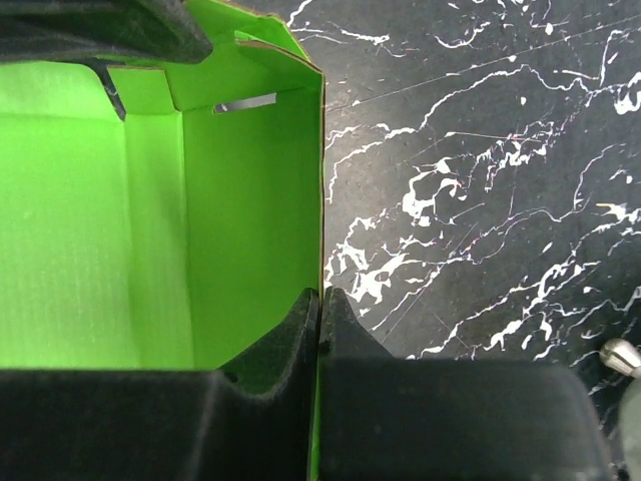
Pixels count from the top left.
[request] Say the depth of point (624,318). Tell me briefly.
[reply] That's 0.342 m.
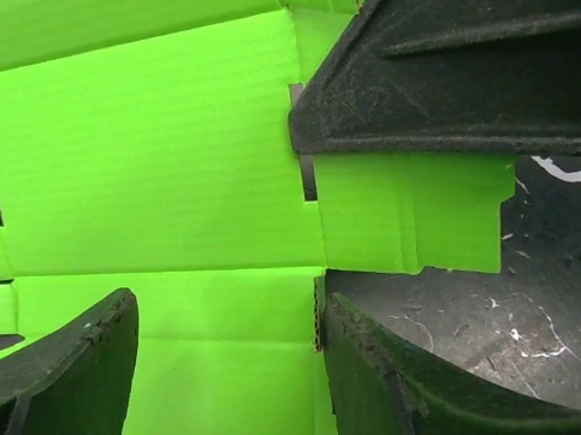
[request] Say the depth of point (318,154). Tell me briefly.
[reply] That's 0.152 m.
